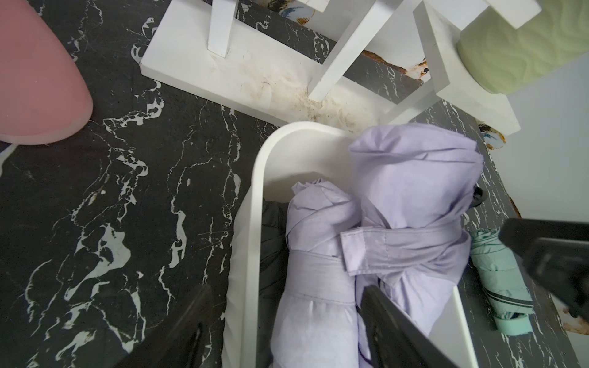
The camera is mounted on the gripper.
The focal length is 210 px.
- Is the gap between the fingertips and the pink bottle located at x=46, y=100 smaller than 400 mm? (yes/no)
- yes
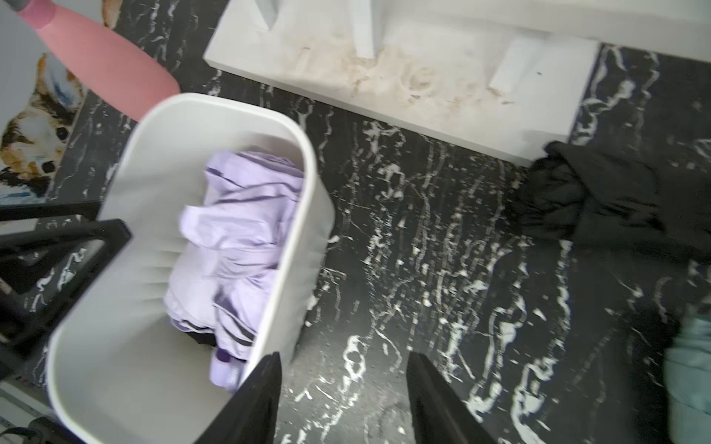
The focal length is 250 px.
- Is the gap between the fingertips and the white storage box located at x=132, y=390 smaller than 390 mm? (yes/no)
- yes
